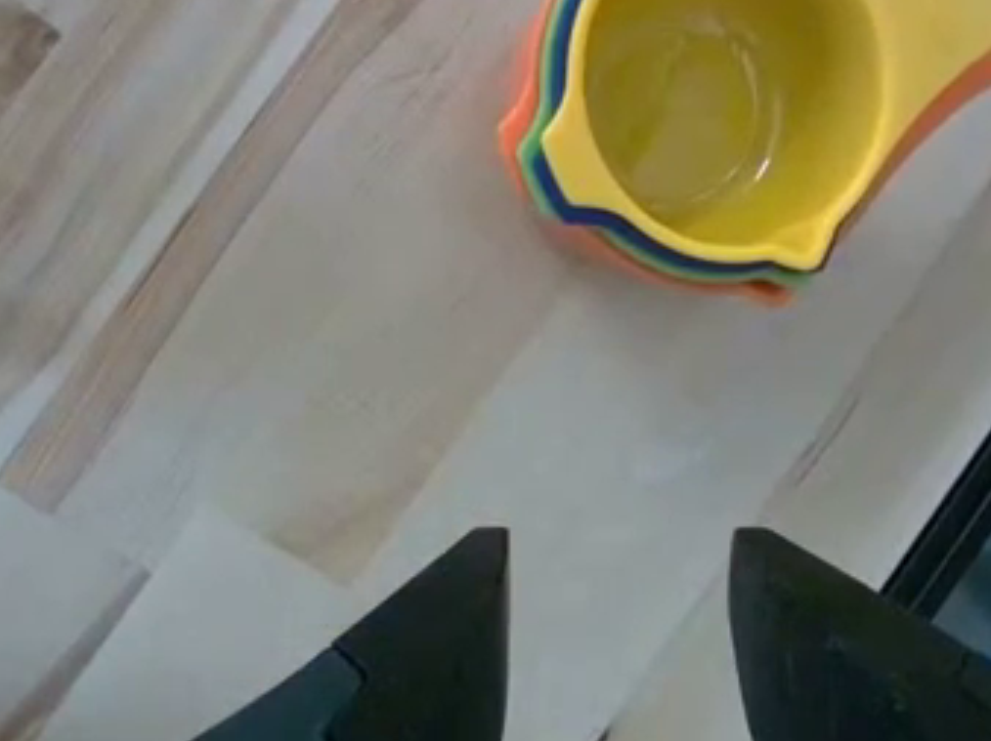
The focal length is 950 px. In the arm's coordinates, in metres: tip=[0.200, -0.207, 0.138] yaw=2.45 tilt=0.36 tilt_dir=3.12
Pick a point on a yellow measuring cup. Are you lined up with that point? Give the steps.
Yellow measuring cup: pixel (790, 24)
Spot straight below the gripper: (428, 412)
Gap right in the image ≈ 0.074 m
Gap up in the image ≈ 0.091 m
Image right, in the arm's axes = (cos(yaw), sin(yaw)) = (cos(2.45), sin(2.45)) = (-0.770, 0.638)
Image up, in the arm's axes = (-sin(yaw), cos(yaw)) = (-0.638, -0.770)
Move = gap right × image right + gap up × image up = 0.074 × (-0.770, 0.638) + 0.091 × (-0.638, -0.770) = (-0.115, -0.023) m
New position = tip + move = (0.200, -0.207) + (-0.115, -0.023) = (0.085, -0.230) m
Distance to move = √((-0.115)² + (-0.023)²) = 0.117 m
Lined up (within 0.02 m)? 0.117 ≥ 0.02, so no
